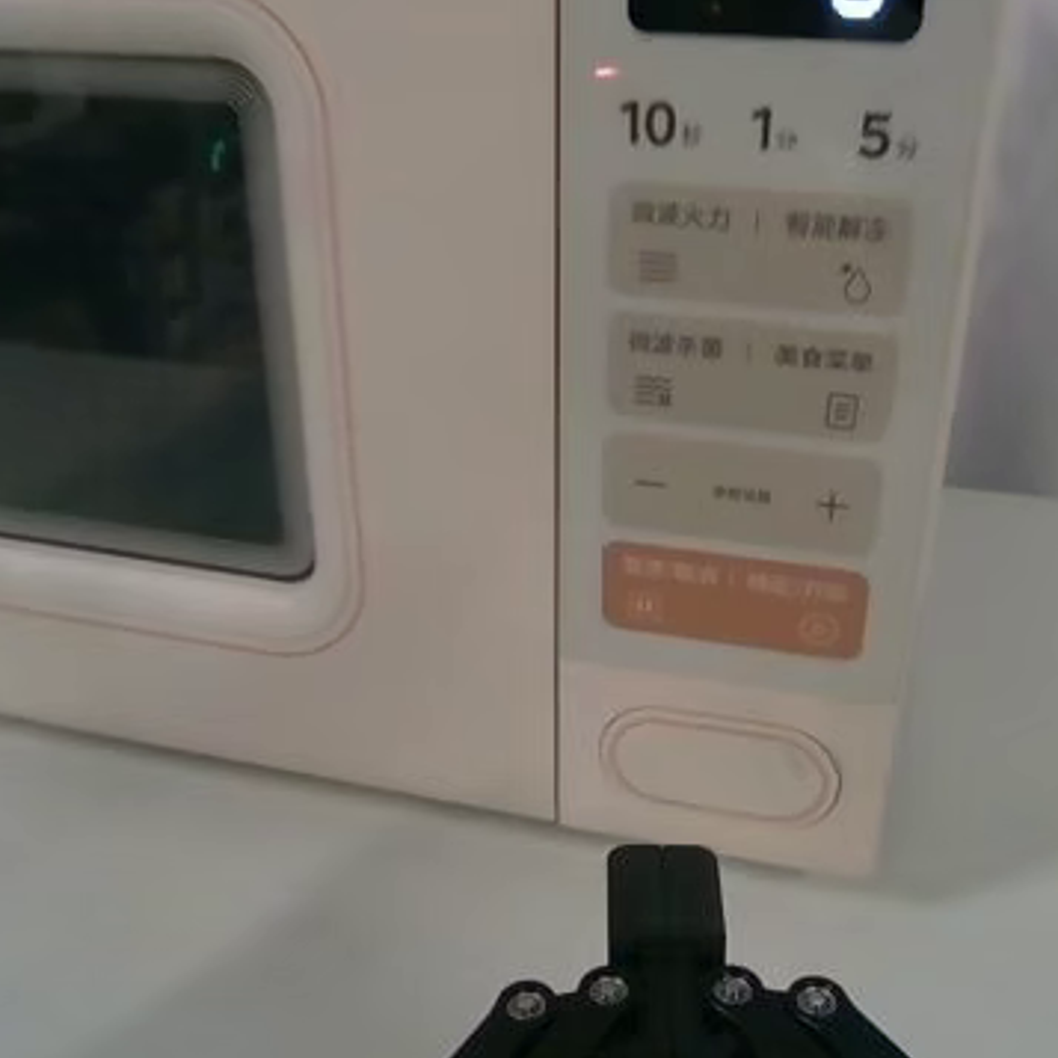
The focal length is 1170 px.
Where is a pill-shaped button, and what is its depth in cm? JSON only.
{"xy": [724, 766], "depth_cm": 28.4}
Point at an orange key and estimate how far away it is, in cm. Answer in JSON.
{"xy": [736, 603], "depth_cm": 26.4}
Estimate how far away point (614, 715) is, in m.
0.29
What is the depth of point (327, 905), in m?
0.30
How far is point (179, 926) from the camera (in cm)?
28.8
